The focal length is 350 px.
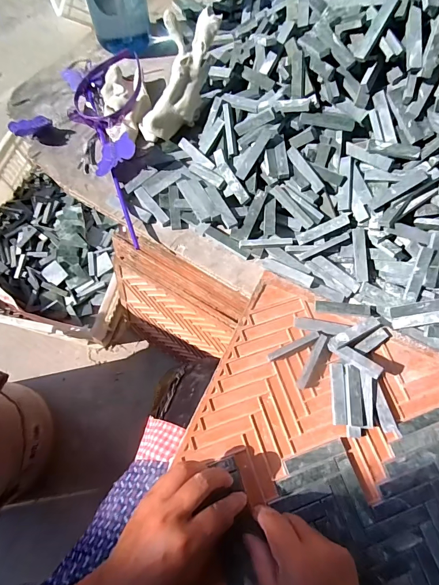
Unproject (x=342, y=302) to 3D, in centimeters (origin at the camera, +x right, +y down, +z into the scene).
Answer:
(14.4, 1.1, 40.8)

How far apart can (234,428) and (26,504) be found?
62.8 centimetres

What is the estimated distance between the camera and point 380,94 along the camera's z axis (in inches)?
14.88

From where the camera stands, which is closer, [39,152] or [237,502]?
[237,502]

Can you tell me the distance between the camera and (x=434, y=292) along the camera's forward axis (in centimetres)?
39.8

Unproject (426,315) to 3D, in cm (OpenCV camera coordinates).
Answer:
(22.7, 2.6, 38.2)

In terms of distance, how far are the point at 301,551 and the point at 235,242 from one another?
1.011 ft

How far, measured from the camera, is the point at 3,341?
80.6 cm

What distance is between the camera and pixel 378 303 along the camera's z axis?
40.1 cm

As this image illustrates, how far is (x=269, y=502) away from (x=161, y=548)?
11.5 centimetres

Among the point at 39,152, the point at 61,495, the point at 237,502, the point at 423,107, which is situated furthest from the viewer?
the point at 61,495

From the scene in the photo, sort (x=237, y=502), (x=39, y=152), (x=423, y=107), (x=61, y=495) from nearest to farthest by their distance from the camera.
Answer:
(x=237, y=502), (x=423, y=107), (x=39, y=152), (x=61, y=495)

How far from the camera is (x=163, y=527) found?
277 millimetres

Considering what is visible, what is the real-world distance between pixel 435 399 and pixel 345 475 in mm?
129

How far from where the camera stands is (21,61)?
3.475ft

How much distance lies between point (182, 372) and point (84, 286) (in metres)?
0.442

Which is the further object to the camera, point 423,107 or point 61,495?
point 61,495

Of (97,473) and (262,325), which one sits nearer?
(262,325)

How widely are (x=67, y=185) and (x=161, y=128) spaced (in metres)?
0.141

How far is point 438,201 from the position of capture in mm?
390

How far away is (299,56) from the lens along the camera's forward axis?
1.268ft

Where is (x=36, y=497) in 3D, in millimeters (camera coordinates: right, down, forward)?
(-390, 438, 740)

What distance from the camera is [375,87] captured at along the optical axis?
38.6cm
